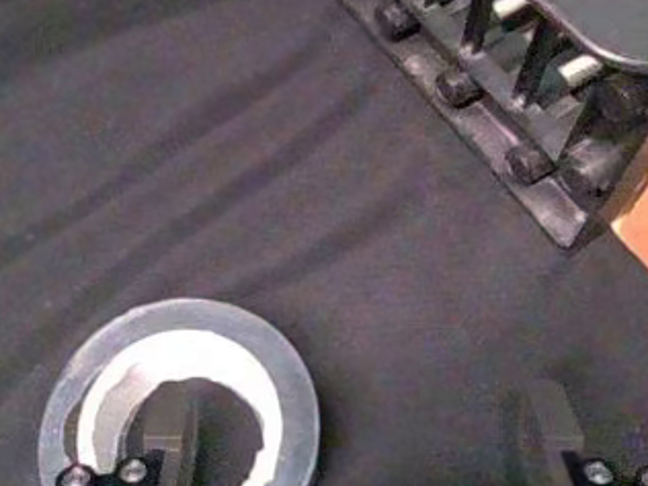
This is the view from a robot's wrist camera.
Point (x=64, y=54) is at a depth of 10.1 inches.
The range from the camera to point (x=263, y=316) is 8.5 inches.
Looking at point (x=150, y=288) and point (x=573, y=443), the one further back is point (x=150, y=288).
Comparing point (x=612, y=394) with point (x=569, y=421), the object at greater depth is point (x=612, y=394).
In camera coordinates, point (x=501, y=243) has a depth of 8.8 inches.
